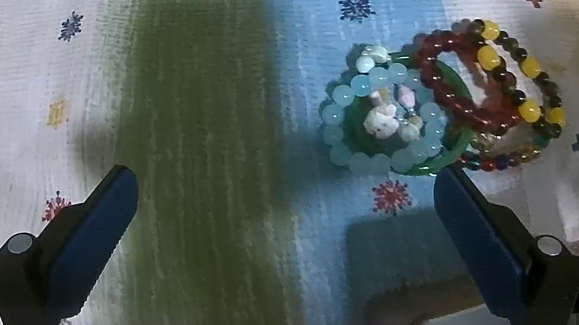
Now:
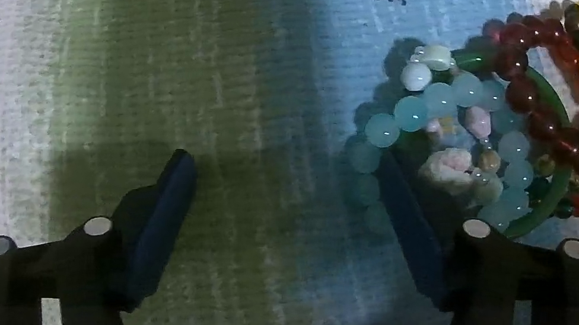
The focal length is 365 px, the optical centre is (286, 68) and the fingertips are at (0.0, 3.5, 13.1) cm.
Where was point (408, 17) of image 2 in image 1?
[362, 31]
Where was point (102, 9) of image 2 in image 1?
[161, 16]
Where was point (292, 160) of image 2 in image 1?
[283, 110]
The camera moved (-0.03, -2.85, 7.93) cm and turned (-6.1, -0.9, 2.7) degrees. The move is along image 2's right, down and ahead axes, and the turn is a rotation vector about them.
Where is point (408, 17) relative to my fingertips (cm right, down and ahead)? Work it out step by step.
Match in image 1: (362, 31)
Lens distortion: too large to triangulate
Depth by eye ≈ 13.6 cm
Right of the camera ≈ 4.8 cm
Down from the camera ≈ -2.0 cm
Offset = (right, down, depth) - fingertips = (4.8, -2.0, 13.6) - (0.0, 3.5, 13.1) = (4.8, -5.5, 0.5) cm
Between the fingers? no
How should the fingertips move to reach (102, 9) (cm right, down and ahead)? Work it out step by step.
Match in image 1: (161, 16)
Lens distortion: too large to triangulate
Depth by eye ≈ 13.7 cm
Right of the camera ≈ -7.6 cm
Down from the camera ≈ -2.4 cm
Offset = (right, down, depth) - fingertips = (-7.6, -2.4, 13.7) - (0.0, 3.5, 13.1) = (-7.6, -5.9, 0.6) cm
Between the fingers? no
